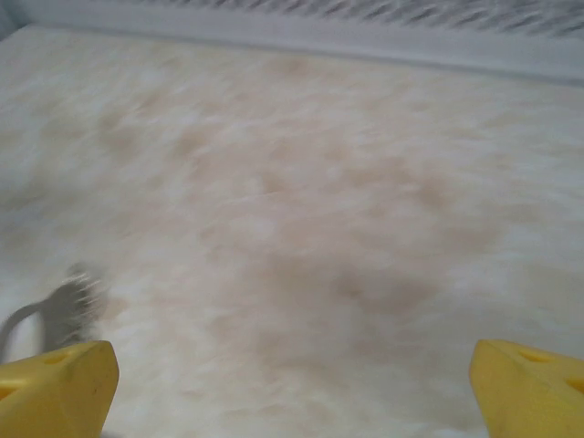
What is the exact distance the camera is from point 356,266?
31.6 cm

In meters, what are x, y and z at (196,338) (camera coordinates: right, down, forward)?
(-0.078, 0.094, 0.291)

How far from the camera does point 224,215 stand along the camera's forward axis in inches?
14.25

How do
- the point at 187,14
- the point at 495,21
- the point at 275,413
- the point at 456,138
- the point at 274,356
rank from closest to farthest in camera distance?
the point at 275,413, the point at 274,356, the point at 456,138, the point at 495,21, the point at 187,14

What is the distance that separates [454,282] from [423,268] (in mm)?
27

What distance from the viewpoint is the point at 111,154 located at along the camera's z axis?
43.2 centimetres

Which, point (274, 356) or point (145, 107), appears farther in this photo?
point (145, 107)

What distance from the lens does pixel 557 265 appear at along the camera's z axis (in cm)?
30.0

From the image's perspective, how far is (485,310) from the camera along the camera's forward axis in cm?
28.3

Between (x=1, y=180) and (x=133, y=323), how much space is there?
279mm

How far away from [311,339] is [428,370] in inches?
3.49

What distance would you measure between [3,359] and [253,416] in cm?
21.7

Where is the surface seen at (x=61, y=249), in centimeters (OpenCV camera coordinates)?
(-23.0, 2.7, 35.5)

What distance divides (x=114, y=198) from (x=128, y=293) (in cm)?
12.3

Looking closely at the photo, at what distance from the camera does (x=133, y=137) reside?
448 mm

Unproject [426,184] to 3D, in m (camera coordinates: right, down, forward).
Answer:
(0.137, -0.039, 0.364)

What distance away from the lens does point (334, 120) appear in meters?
0.43

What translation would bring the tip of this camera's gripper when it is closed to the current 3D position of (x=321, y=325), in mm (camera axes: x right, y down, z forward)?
(23, 47, 195)

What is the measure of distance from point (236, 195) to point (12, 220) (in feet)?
0.81

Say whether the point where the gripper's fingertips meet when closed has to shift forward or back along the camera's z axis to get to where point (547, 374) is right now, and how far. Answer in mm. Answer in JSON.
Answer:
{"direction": "back", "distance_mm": 23}

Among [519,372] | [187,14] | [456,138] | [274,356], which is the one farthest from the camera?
[187,14]

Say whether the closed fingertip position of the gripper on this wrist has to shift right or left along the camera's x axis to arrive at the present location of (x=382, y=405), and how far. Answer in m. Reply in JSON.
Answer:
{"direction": "right", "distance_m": 0.063}

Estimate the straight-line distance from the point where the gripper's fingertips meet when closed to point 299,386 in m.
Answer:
0.19

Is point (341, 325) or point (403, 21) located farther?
point (403, 21)

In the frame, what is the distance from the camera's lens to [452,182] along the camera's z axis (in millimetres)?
363

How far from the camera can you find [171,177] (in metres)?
0.40
